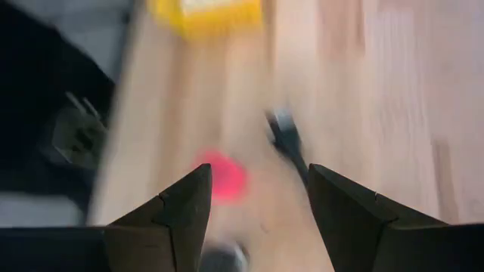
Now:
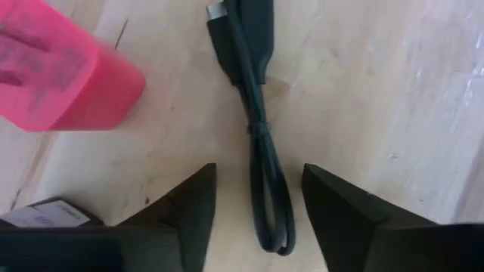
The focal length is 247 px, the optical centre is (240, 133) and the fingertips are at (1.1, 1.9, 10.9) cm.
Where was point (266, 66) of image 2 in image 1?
[301, 149]
